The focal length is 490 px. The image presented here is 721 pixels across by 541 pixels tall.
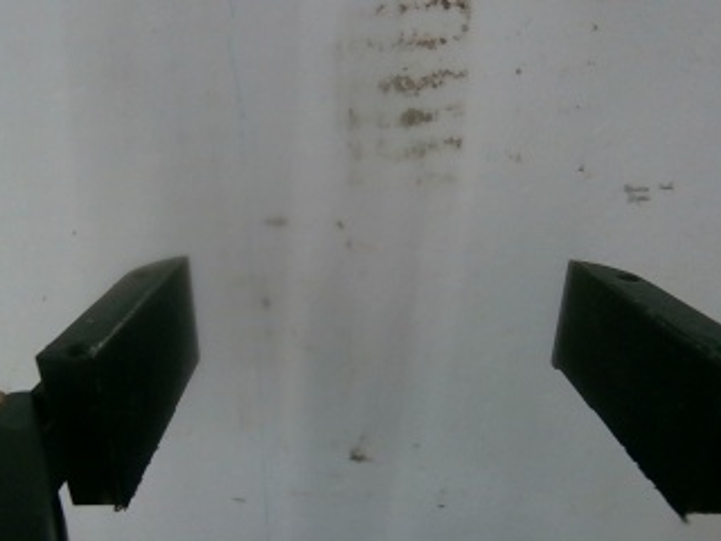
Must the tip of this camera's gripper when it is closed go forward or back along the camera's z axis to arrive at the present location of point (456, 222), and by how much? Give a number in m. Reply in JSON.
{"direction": "forward", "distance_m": 0.061}

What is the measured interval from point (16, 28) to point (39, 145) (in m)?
0.039

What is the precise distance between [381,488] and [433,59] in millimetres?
166

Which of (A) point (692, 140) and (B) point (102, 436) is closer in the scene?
(B) point (102, 436)

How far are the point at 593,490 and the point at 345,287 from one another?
0.131 metres

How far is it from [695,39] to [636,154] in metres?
0.037

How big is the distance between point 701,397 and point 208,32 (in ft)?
0.533

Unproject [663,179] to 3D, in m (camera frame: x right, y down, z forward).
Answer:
(0.100, -0.030, 0.169)

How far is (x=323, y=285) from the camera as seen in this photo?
0.180 meters

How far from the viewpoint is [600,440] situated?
0.197 metres

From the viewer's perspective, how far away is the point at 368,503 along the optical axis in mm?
207

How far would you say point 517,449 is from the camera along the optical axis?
0.651 ft

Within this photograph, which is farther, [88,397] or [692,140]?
[692,140]

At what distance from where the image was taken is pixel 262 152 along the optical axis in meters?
0.168

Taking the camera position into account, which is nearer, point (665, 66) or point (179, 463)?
point (665, 66)

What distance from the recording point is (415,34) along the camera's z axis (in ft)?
0.517

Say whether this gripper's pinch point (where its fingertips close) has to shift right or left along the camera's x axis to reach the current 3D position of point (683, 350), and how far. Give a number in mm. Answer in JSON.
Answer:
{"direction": "right", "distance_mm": 44}

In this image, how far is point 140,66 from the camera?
0.527 feet

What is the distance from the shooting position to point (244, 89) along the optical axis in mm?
162

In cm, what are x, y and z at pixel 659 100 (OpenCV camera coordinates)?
(9.5, -5.5, 16.2)

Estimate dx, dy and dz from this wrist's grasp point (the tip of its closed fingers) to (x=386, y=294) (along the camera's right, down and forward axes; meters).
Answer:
(0.007, 0.002, 0.068)

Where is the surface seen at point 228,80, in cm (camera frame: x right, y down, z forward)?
(-4.5, -6.4, 16.2)

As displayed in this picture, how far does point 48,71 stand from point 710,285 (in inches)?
9.58

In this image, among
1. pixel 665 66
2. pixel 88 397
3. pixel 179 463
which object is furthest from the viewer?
pixel 179 463

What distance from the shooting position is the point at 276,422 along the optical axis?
19.7cm

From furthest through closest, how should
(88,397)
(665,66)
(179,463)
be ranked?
(179,463) > (665,66) > (88,397)

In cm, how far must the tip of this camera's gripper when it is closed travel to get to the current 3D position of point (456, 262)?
7.2
